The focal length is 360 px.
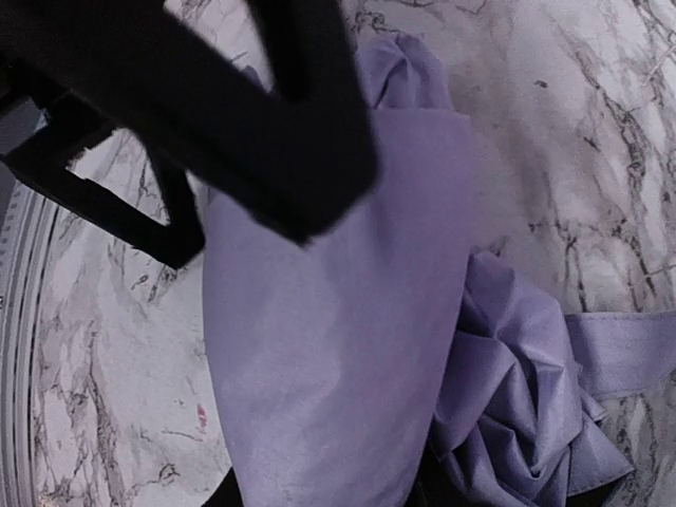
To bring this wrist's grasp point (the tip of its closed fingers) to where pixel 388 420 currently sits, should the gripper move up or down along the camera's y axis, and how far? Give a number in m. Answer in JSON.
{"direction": "up", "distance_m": 0.026}

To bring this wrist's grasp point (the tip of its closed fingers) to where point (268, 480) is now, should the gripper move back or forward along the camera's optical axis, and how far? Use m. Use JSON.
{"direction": "back", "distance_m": 0.044}

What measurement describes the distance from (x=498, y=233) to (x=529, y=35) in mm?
92

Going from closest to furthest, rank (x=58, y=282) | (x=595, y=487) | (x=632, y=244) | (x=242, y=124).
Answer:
1. (x=242, y=124)
2. (x=595, y=487)
3. (x=632, y=244)
4. (x=58, y=282)

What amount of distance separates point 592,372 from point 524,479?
1.28 inches

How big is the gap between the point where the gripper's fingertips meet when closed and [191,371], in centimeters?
6.7

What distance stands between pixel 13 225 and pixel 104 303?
0.173 meters

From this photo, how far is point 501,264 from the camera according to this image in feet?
0.304

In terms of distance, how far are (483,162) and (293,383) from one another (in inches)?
3.93

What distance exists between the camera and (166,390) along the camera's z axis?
0.134m

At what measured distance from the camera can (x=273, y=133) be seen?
3.5 cm

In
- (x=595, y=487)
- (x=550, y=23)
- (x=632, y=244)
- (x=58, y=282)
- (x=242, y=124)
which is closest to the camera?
(x=242, y=124)

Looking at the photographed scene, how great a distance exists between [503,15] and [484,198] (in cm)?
9.2

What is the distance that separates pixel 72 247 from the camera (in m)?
0.180

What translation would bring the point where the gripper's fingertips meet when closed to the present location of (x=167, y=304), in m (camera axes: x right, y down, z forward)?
(-0.070, -0.029, 0.049)

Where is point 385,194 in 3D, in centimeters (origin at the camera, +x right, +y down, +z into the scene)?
(0.8, -0.8, 5.3)

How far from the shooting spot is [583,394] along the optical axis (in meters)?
0.071

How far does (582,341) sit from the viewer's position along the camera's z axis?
0.254 feet

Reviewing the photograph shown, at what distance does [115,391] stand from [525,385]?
6.57 inches

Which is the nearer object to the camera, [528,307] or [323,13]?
[323,13]

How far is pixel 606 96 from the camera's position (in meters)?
0.103

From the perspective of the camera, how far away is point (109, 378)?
0.146 meters

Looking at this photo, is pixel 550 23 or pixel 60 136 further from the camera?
pixel 550 23

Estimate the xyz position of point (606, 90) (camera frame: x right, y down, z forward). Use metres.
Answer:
(0.108, -0.063, 0.103)

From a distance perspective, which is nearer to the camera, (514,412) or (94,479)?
(514,412)

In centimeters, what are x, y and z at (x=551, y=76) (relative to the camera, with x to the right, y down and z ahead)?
(8.7, -6.8, 11.2)

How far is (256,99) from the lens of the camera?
3.3 cm
